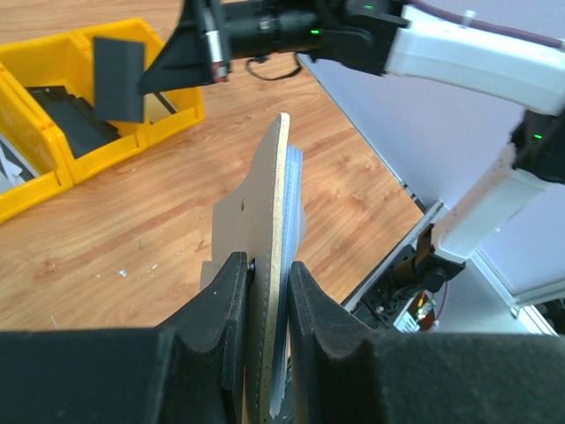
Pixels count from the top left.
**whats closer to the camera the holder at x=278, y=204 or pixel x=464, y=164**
The holder at x=278, y=204.

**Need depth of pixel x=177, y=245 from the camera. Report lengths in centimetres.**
53.2 centimetres.

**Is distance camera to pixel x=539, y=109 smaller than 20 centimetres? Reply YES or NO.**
NO.

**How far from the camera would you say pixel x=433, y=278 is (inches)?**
23.8 inches.

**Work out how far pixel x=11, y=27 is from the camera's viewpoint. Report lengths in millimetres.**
557 millimetres.

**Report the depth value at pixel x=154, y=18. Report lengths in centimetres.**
72.4 centimetres.

